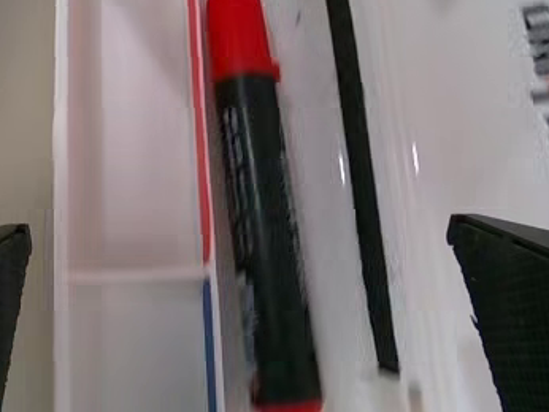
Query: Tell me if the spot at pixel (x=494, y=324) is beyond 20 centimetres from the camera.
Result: no
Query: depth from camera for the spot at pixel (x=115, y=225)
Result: Somewhere near 17.1 centimetres.
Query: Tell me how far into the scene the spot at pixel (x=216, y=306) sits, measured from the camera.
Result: Approximately 16.5 centimetres.
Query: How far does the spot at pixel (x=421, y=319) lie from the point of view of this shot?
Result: Approximately 16.9 centimetres.
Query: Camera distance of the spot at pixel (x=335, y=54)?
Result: Approximately 19.5 centimetres.
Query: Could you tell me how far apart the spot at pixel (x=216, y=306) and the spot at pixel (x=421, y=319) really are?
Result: I'd say 5.3 centimetres.
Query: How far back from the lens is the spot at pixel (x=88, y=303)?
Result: About 16.4 centimetres.
